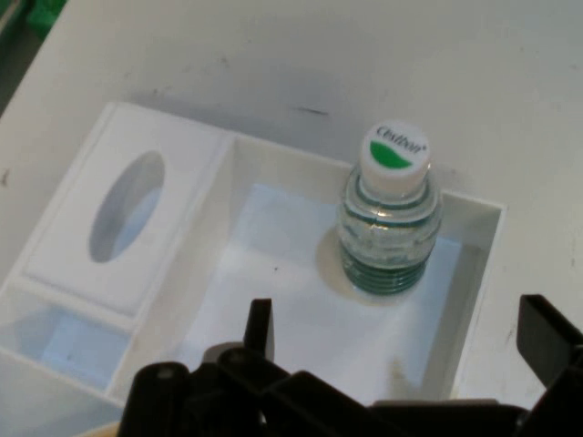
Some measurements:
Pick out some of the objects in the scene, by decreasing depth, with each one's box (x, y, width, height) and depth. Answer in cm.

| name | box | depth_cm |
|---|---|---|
| white plastic organizer box | [0, 103, 505, 303] | 37.9 |
| clear plastic water bottle | [337, 121, 106, 174] | 28.5 |

